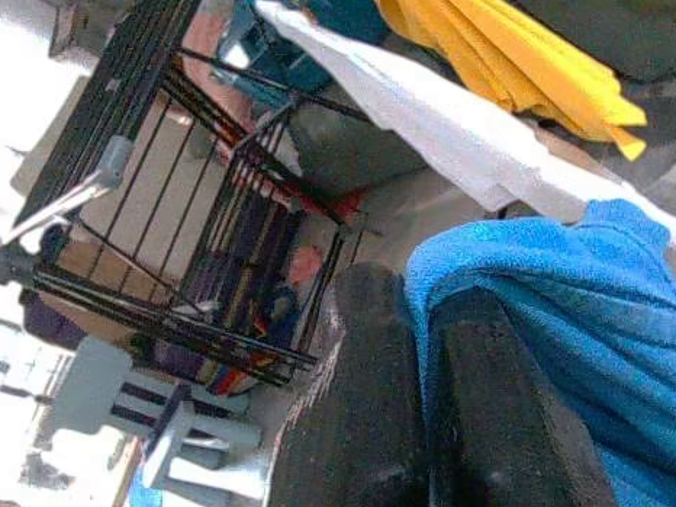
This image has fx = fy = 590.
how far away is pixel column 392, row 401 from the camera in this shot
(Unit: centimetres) around 6.4 centimetres
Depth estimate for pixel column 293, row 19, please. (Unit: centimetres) around 72.4 centimetres
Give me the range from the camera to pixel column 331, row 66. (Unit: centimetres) around 75.9 centimetres
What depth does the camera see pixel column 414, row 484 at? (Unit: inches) around 2.3 inches
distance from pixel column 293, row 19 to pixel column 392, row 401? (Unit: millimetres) around 726 millimetres
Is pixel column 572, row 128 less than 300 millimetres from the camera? no
